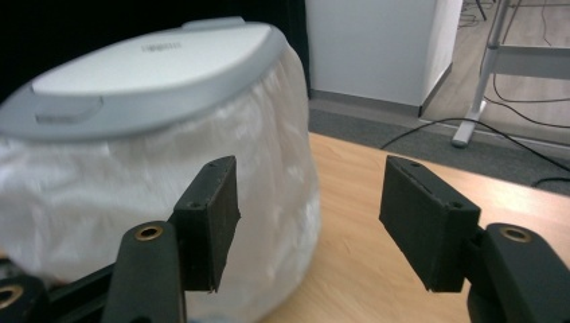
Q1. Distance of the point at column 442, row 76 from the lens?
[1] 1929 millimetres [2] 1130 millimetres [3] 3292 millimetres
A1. [1] 1929 millimetres

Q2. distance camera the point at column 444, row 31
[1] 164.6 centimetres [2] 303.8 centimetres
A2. [1] 164.6 centimetres

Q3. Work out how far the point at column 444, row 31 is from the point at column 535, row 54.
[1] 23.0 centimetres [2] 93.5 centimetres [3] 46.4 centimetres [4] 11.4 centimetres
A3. [3] 46.4 centimetres

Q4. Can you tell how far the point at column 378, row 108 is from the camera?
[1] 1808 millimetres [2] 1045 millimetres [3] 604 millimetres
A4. [1] 1808 millimetres

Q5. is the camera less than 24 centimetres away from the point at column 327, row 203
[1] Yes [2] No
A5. [2] No

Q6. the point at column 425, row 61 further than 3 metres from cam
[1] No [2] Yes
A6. [1] No

